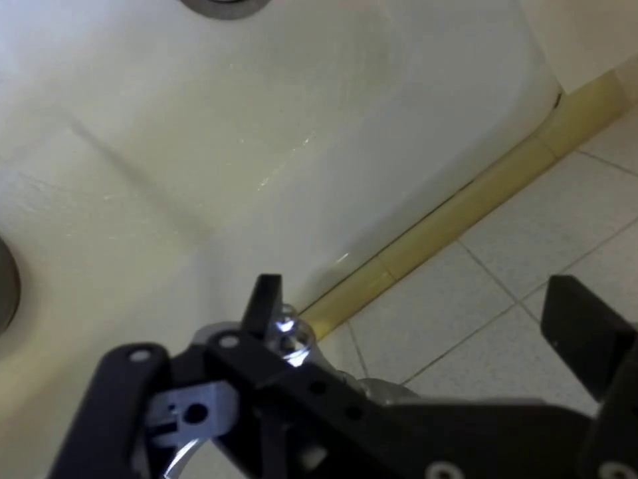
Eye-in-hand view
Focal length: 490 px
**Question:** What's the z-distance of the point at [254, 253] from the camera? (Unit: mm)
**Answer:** 526 millimetres

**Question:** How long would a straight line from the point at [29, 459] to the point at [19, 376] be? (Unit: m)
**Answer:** 0.108 metres

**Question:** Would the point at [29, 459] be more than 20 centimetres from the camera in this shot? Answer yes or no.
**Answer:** Yes

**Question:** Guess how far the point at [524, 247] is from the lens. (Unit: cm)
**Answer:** 32.5 centimetres

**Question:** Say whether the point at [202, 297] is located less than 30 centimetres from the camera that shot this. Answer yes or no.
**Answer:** No

